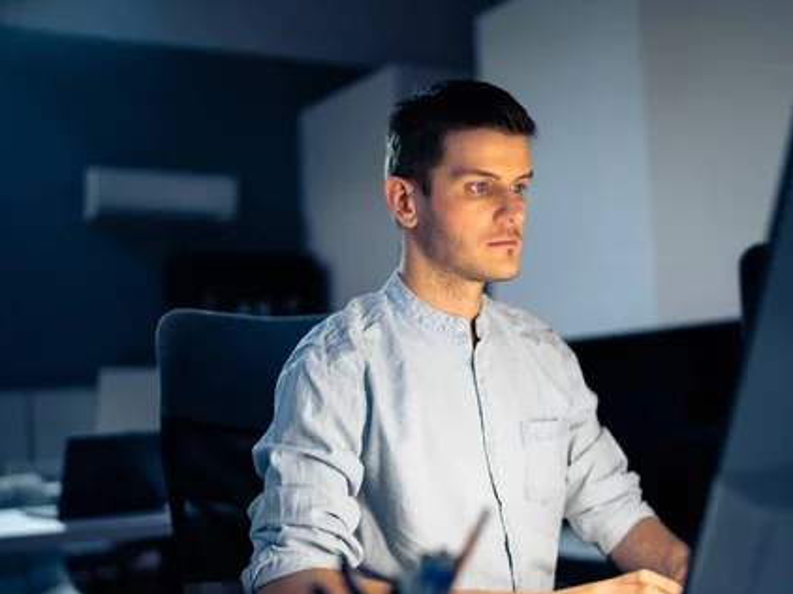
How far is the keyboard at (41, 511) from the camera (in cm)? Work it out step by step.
Opposite edges: (19, 509), (58, 509)
Real size ≈ 10.7 cm
Size in the image = 58 − 19 = 39 px
Focal length ≈ 1060 px
Distance = focal length × real size / size in the image = 1060 × 10.7 / 39 = 290.8 cm
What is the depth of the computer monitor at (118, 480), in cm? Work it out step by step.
Opposite edges: (60, 480), (164, 480)
Real size ≈ 27.0 cm
Size in the image = 164 − 60 = 104 px
Distance = focal length × real size / size in the image = 1060 × 27.0 / 104 = 275.2 cm
